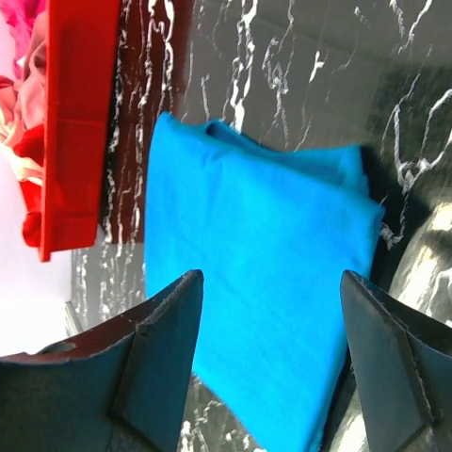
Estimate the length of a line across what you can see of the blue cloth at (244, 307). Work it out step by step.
Actual size ≈ 18.9 cm
Endpoints: (227, 405), (272, 150)
Size in the image = √((272 − 227)² + (405 − 150)²) = 259 px
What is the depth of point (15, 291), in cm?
80.6
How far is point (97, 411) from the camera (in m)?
0.062
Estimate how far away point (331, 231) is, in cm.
18.6
